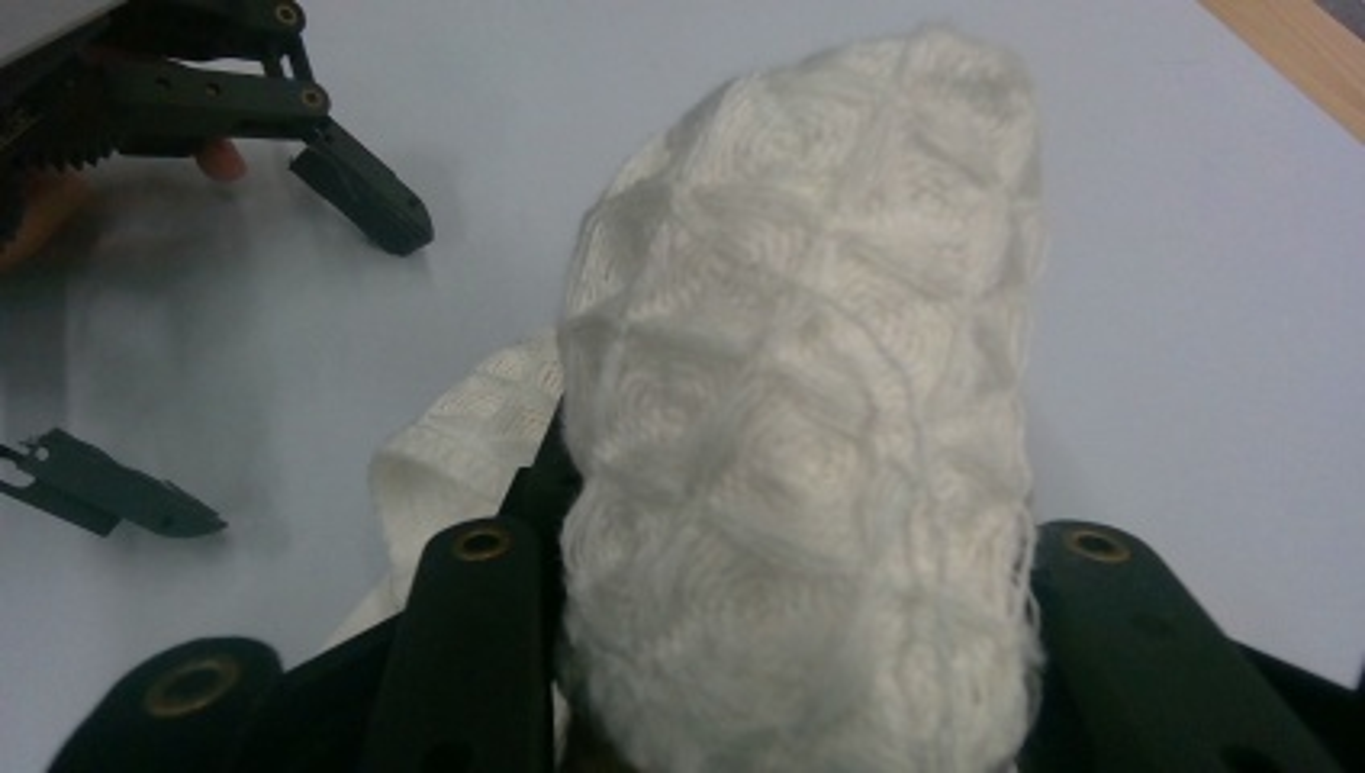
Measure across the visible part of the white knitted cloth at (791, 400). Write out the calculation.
True span ~ 4.8 cm
Edge pixels: (564, 400), (1015, 400)
Apparent span = 1015 - 564 = 451 px
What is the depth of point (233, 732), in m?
0.05
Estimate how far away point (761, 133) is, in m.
0.07
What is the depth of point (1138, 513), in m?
0.20
